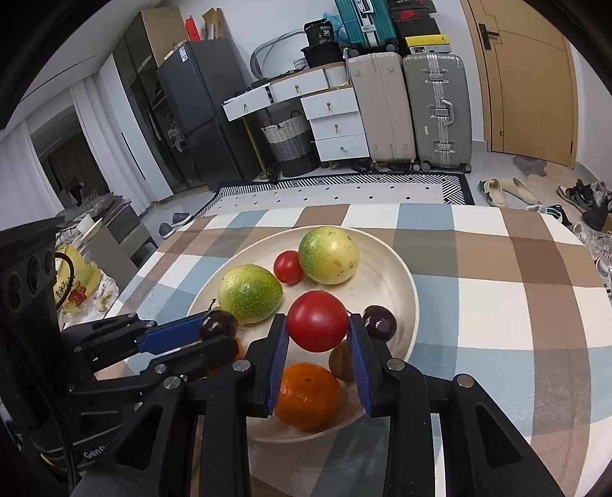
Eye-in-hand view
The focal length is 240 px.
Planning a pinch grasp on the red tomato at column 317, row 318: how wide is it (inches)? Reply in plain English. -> A gripper closing on the red tomato at column 317, row 318 needs an opening of about 1.3 inches.
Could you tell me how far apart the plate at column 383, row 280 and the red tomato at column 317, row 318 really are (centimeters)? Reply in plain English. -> The plate at column 383, row 280 and the red tomato at column 317, row 318 sit about 11.4 centimeters from each other.
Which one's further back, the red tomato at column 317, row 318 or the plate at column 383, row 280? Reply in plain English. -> Comparing the red tomato at column 317, row 318 with the plate at column 383, row 280, the object at greater depth is the plate.
